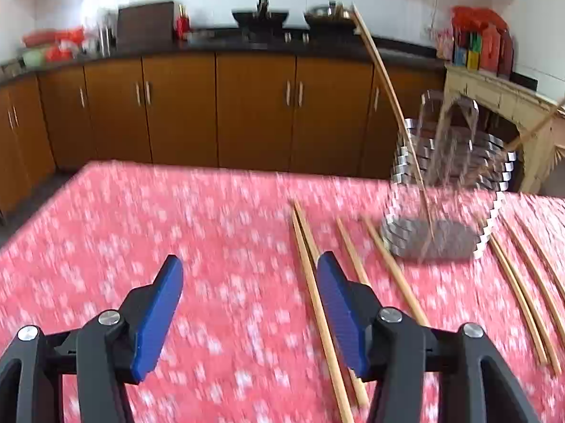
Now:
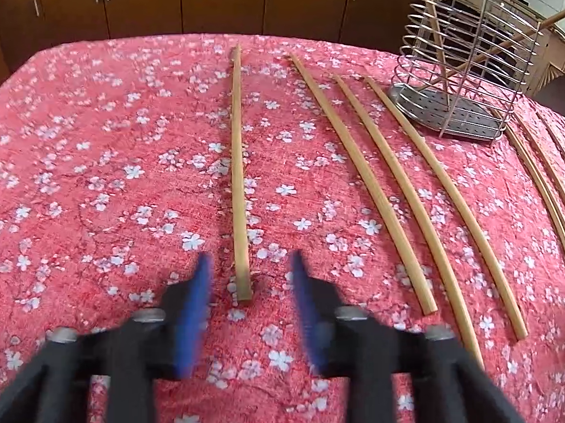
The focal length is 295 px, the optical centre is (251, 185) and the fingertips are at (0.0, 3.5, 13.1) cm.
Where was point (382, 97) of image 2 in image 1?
[373, 235]
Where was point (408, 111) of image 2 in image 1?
[393, 244]
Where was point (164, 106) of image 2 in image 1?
[199, 244]
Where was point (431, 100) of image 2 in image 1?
[414, 230]
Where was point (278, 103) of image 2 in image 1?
[286, 248]
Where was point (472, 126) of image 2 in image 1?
[449, 249]
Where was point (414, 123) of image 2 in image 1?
[396, 256]
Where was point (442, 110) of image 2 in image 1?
[422, 239]
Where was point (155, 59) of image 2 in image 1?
[193, 196]
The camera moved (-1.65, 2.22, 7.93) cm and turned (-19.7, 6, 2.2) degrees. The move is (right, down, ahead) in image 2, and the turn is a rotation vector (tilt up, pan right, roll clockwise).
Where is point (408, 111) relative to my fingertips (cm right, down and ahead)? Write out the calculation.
In image 1: (393, 244)
Lens distortion: too large to triangulate
Estimated depth ≈ 22.7 cm
Right of the camera ≈ 13.8 cm
Down from the camera ≈ -6.5 cm
Offset = (right, down, depth) − fingertips = (13.8, -6.5, 22.7) − (0.0, 3.5, 13.1) = (13.8, -10.0, 9.6) cm
Is that point where the fingertips would close? no
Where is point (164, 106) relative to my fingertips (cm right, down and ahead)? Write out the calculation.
In image 1: (199, 244)
Lens distortion: too large to triangulate
Estimated depth ≈ 21.9 cm
Right of the camera ≈ -6.9 cm
Down from the camera ≈ -6.2 cm
Offset = (right, down, depth) − fingertips = (-6.9, -6.2, 21.9) − (0.0, 3.5, 13.1) = (-6.9, -9.7, 8.8) cm
Is that point where the fingertips would close? no
